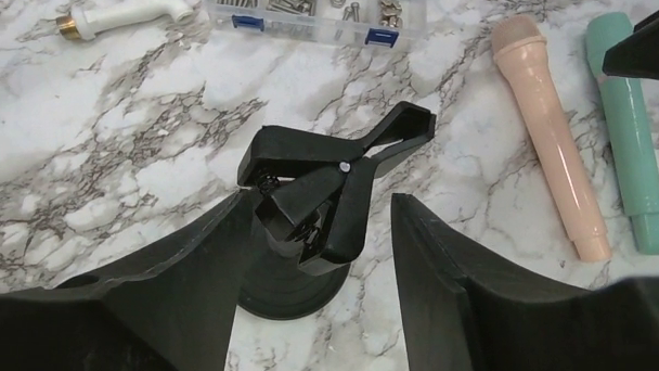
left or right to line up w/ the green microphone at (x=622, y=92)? Right.
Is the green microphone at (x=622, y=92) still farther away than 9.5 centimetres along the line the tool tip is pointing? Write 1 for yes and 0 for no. 1
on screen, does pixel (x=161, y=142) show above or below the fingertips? Above.
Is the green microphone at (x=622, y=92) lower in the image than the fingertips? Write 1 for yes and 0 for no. 0.
